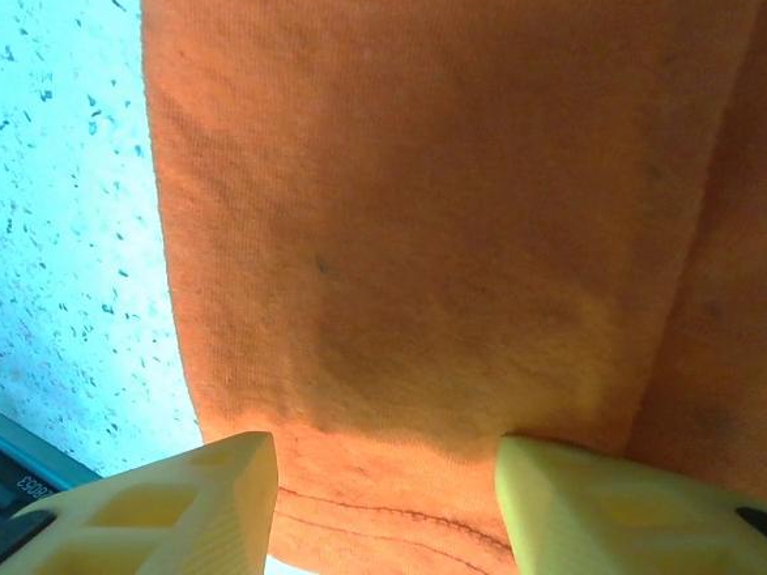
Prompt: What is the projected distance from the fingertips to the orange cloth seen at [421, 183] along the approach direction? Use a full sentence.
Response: The fingertips would draw level with the orange cloth seen at [421, 183] after a forward move of 0.007 m.

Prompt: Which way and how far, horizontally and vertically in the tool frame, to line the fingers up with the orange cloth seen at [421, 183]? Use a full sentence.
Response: It's 0.004 m right and 0.049 m up in the gripper's frame.

